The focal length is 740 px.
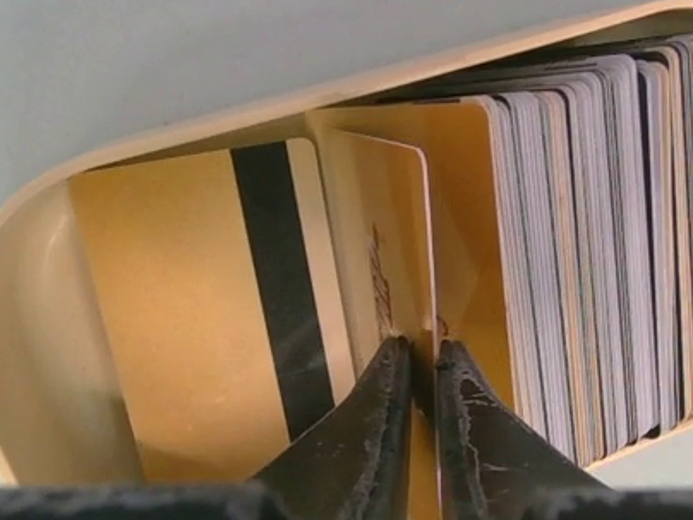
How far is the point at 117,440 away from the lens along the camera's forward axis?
186mm

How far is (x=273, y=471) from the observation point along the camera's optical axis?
84 mm

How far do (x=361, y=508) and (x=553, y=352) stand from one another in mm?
81

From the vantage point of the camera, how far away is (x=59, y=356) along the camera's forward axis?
0.182 m

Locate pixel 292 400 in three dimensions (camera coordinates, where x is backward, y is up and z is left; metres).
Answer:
(-0.168, -0.032, 0.012)

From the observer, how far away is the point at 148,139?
17.1 centimetres

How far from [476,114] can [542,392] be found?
5.5 cm

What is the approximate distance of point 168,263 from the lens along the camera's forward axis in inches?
6.35

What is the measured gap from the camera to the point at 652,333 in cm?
14.8

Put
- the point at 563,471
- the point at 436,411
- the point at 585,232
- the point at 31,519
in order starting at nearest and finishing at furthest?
the point at 31,519
the point at 563,471
the point at 436,411
the point at 585,232

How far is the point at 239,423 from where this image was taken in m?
0.168

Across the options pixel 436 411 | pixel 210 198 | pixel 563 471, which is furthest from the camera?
pixel 210 198

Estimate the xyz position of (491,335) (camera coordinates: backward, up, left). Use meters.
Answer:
(-0.139, -0.014, -0.028)

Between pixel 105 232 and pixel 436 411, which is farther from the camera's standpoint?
pixel 105 232

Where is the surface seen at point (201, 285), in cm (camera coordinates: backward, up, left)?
(-16.2, -0.6, 3.0)

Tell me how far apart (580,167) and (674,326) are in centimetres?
4.3

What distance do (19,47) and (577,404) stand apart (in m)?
0.142

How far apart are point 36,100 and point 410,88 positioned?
0.083 metres

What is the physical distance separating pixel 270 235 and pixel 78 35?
2.46 inches

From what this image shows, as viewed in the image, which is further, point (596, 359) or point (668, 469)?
point (668, 469)

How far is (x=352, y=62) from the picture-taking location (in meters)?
0.182

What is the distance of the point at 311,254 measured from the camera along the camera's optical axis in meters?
0.163

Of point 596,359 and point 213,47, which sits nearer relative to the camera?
point 596,359
